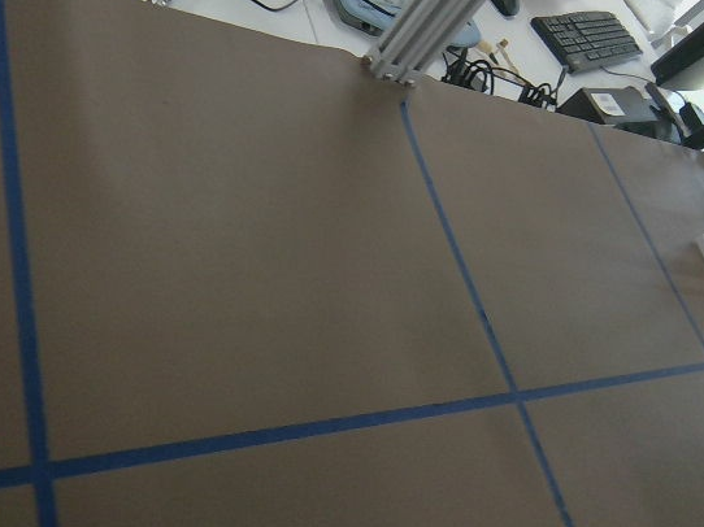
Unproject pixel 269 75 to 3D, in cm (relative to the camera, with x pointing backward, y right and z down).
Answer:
(-59.5, -8.1, -18.3)

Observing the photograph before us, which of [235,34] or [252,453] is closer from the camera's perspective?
[252,453]

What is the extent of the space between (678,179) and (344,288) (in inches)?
30.73

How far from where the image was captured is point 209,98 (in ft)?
1.762

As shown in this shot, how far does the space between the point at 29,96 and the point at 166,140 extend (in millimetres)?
102

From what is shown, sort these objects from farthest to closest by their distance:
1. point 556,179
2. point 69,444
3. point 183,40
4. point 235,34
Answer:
point 556,179
point 235,34
point 183,40
point 69,444

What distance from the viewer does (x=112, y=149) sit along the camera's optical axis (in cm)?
45.7

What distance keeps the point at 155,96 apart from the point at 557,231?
0.489m

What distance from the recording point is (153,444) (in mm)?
367

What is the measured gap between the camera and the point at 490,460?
0.504 meters

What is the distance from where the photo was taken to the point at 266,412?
0.418 meters

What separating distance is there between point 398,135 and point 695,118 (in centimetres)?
108.9

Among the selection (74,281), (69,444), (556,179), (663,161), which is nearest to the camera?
(69,444)

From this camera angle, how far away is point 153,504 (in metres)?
0.350

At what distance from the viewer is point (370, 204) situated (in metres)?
0.583

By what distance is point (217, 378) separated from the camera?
0.412 m

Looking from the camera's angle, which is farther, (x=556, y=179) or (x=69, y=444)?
(x=556, y=179)

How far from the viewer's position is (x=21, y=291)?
1.215 ft

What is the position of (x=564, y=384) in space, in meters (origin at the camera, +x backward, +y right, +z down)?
(-0.605, 0.212, 0.122)

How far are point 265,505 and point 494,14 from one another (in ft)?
3.612

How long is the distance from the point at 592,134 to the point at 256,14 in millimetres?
527

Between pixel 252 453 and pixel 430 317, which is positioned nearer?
pixel 252 453

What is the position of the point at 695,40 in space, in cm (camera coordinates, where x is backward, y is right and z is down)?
(-117.8, 65.6, -42.6)
